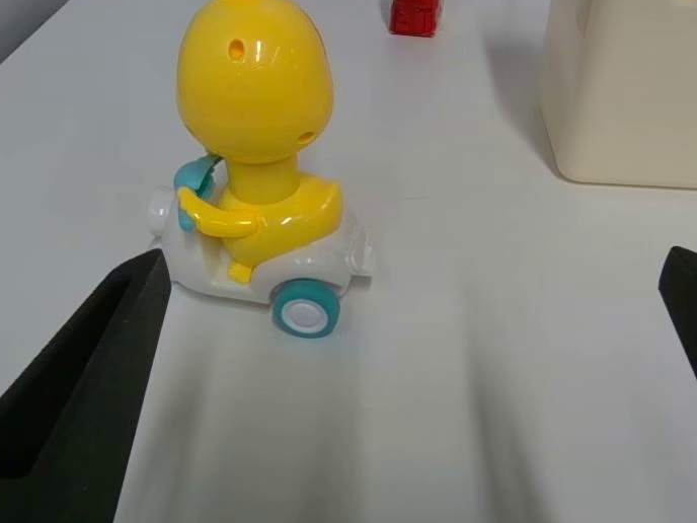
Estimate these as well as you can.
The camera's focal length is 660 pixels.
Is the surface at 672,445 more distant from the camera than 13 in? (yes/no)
no

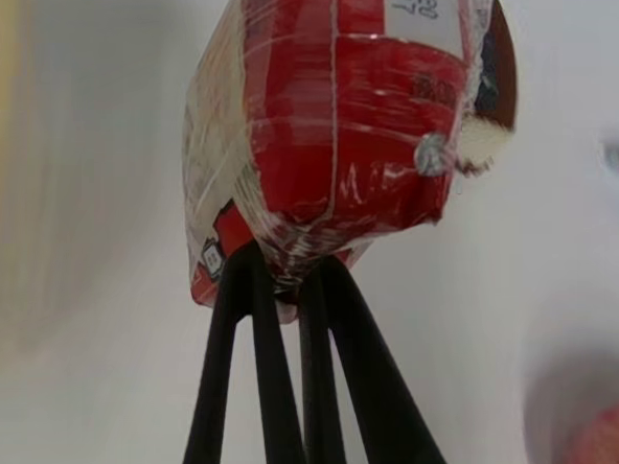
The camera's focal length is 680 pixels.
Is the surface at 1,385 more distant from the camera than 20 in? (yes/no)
no

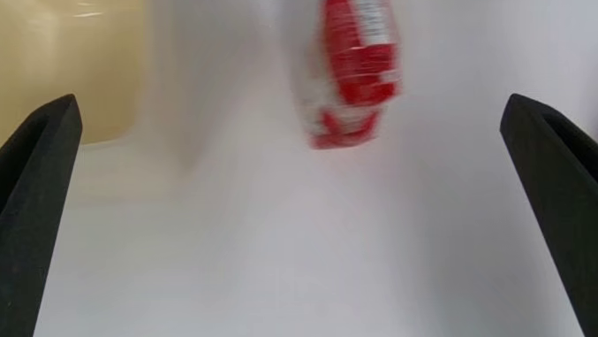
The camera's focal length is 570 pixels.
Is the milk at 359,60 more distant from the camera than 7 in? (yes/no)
yes

